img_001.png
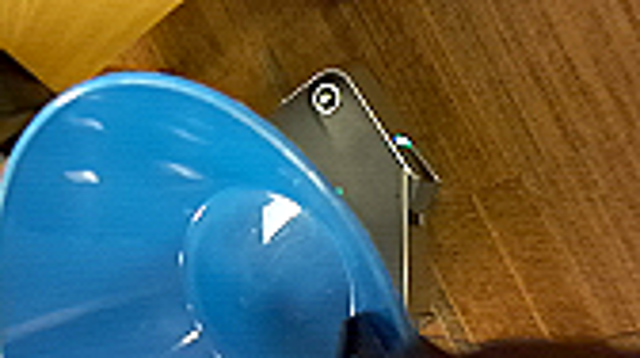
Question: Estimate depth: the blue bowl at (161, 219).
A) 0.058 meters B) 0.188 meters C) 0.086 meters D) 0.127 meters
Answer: B

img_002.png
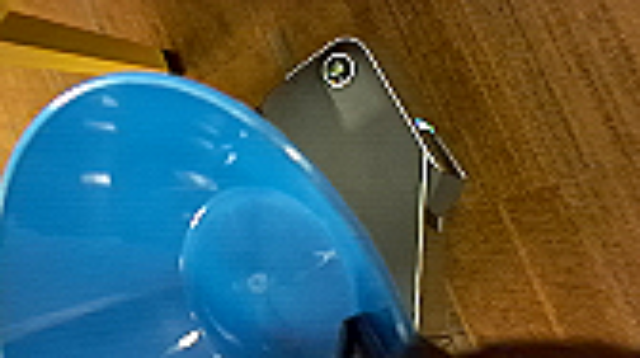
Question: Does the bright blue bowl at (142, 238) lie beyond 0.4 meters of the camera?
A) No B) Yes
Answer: A

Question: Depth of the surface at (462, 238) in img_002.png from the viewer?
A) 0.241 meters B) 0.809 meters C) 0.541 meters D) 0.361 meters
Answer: B

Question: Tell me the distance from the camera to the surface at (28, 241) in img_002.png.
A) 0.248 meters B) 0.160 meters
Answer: B

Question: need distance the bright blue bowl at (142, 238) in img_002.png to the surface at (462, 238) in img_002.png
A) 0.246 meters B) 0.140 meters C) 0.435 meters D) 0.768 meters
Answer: D

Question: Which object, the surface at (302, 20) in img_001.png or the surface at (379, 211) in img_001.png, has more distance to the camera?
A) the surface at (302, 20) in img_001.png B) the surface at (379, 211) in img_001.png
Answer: A

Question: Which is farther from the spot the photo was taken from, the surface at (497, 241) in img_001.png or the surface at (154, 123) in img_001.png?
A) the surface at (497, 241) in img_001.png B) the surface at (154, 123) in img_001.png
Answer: A

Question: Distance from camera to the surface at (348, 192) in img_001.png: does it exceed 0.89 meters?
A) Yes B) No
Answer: B

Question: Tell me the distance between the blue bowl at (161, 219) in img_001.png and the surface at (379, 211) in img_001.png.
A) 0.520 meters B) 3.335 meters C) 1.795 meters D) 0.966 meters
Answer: A

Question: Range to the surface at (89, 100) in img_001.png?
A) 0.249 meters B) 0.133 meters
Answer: B

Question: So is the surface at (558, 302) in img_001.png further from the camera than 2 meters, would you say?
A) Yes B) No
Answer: B

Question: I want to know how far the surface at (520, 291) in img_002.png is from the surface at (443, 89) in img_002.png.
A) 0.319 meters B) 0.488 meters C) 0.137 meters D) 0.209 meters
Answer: B

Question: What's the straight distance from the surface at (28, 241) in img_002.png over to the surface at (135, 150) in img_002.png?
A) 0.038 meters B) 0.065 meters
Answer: B

